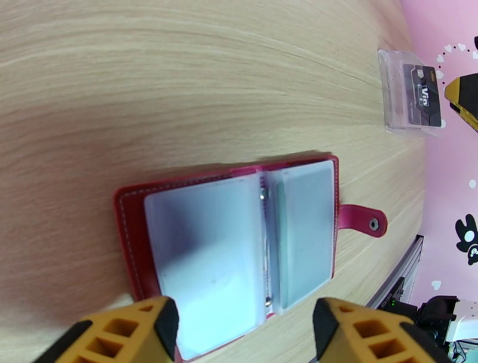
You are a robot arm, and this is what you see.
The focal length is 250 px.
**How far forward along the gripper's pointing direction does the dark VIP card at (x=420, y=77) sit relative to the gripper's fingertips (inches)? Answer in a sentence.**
The dark VIP card at (x=420, y=77) lies ahead of the gripper tips, along the gripper axis, by 9.0 in.

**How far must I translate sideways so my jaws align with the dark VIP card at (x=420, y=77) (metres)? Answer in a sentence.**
Compared with the fingertips, the dark VIP card at (x=420, y=77) sits off to the side by 0.245 m to the right.

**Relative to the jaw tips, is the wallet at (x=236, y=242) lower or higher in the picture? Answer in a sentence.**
In the picture, the wallet at (x=236, y=242) appears higher than the jaw tips.

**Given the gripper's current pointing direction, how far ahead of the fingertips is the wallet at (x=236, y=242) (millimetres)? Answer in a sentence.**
The forward distance from the fingertips along the approach axis to the wallet at (x=236, y=242) is 37 mm.

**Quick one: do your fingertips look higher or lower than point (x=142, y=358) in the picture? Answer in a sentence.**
The fingertips are higher in the picture.

